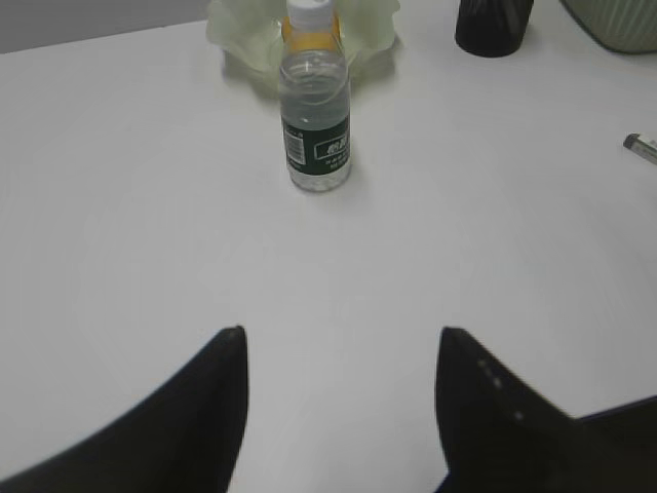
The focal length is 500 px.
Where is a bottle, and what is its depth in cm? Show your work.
Position in the image: (313, 82)
Edges: (279, 96), (349, 95)
Size in the image = sqrt((349 - 279)^2 + (96 - 95)^2) = 70 px
Real size: about 5.5 cm
Distance from the camera = focal length * real size / size in the image = 500 * 5.5 / 70 = 39.3 cm
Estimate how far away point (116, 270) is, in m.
0.42
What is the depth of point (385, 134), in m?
0.51
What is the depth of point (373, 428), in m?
0.34
